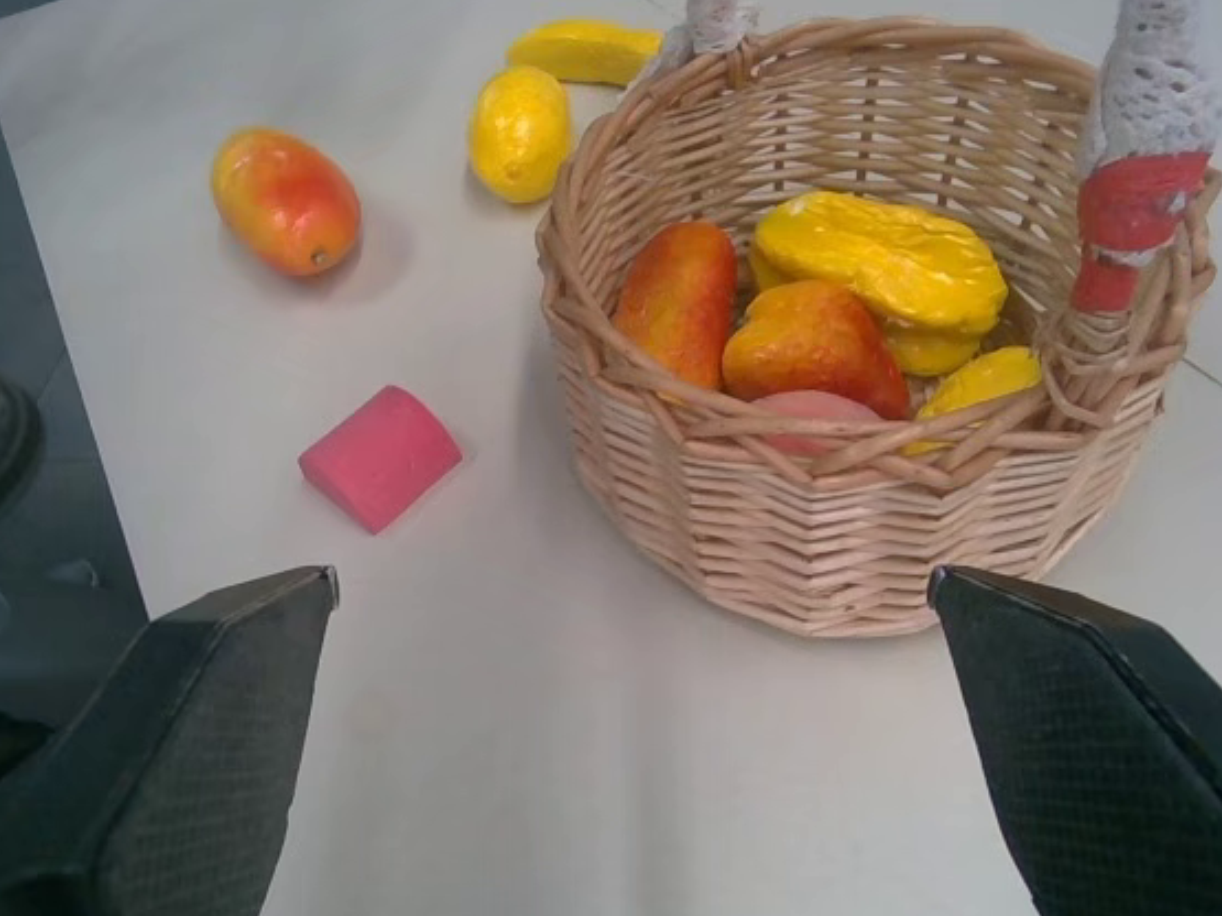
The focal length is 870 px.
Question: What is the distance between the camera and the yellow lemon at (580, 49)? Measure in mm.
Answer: About 468 millimetres from the camera.

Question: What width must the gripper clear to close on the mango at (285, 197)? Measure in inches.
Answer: Probably around 3.1 inches.

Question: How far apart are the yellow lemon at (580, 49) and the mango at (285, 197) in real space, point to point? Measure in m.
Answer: About 0.188 metres apart.

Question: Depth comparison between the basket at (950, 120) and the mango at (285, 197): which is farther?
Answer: The mango is further.

